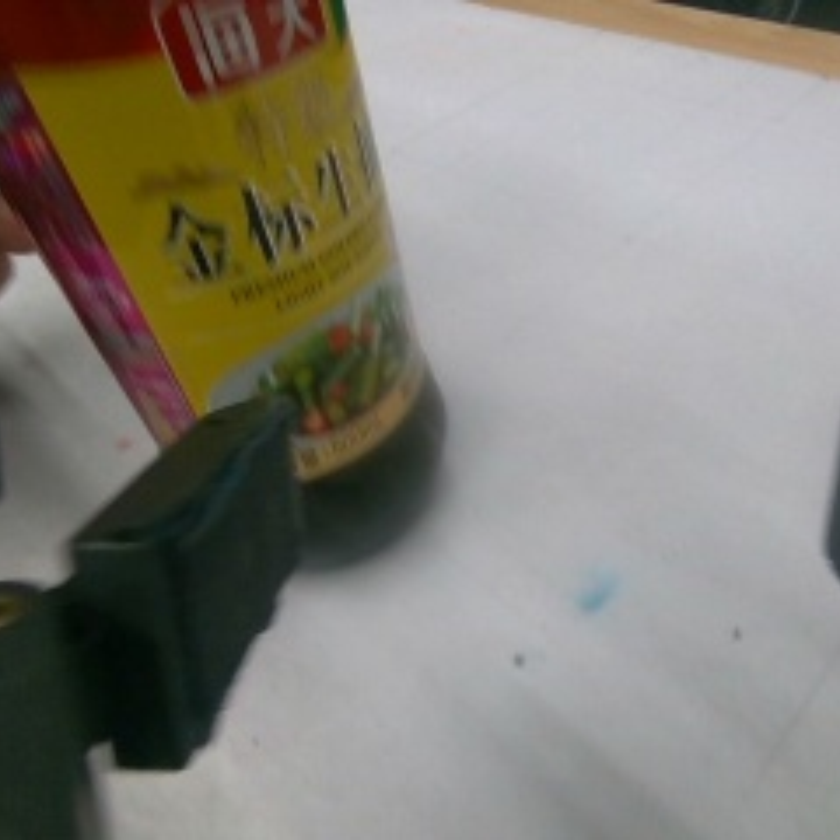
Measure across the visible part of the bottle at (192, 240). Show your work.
Real size ≈ 5.6 cm
Edges: (78, 310), (370, 131)
Size in pixels = √((370 − 78)² + (310 − 131)²) = 342 px
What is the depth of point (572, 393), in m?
0.21
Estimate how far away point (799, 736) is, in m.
0.14
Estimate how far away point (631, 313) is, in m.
0.23
